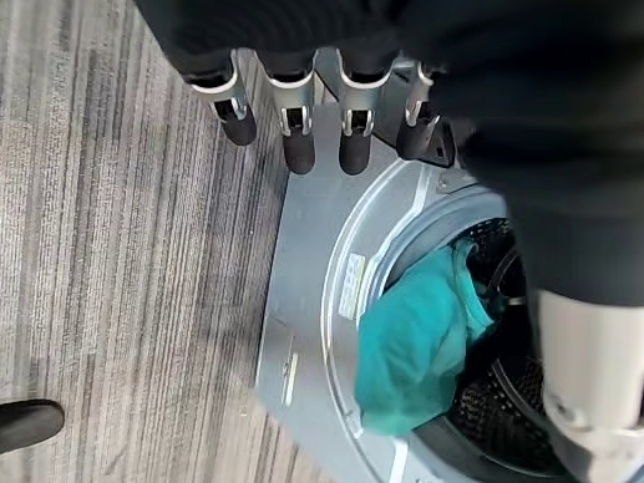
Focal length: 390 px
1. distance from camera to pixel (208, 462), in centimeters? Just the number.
70.6
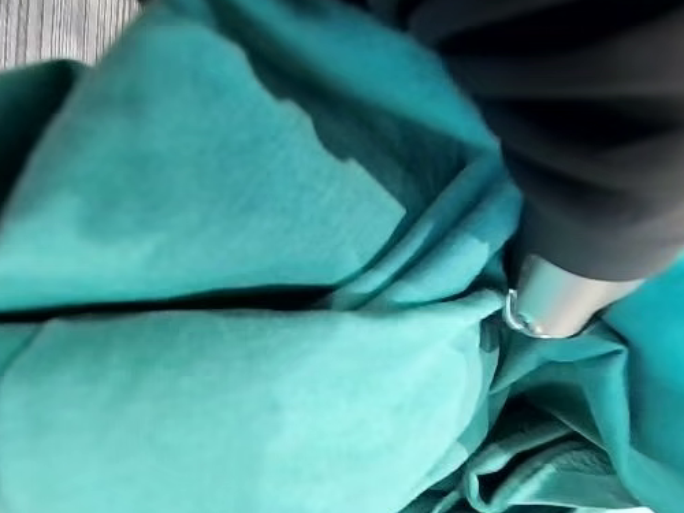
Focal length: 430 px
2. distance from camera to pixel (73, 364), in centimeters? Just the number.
7.6
